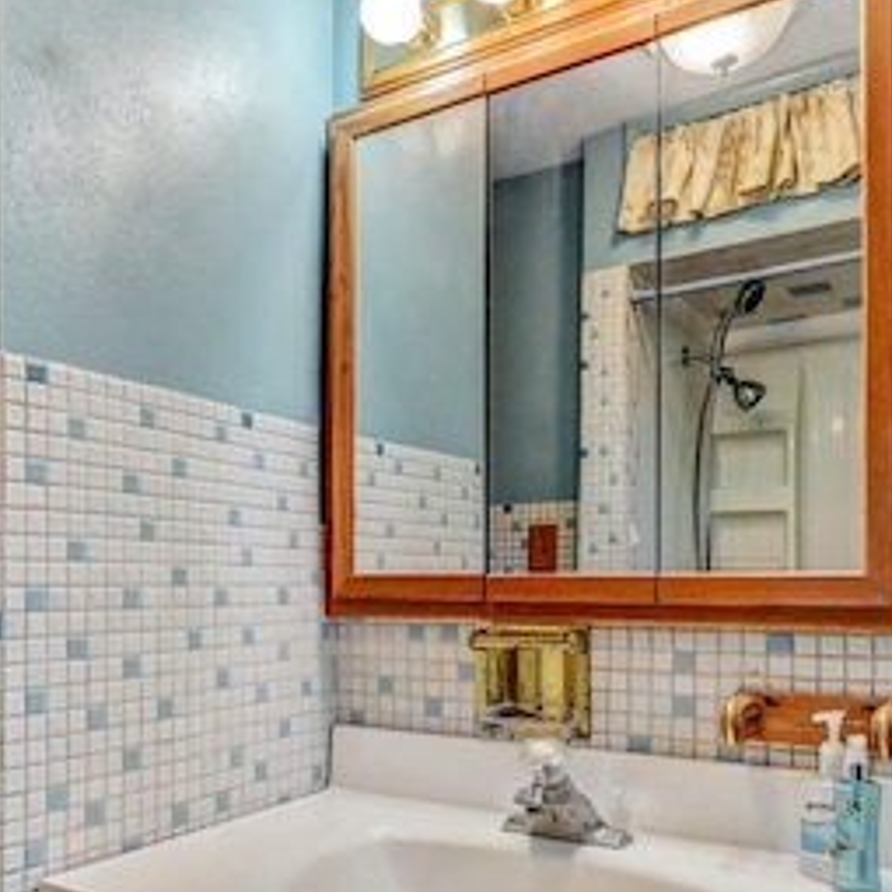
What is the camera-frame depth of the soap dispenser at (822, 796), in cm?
97.6
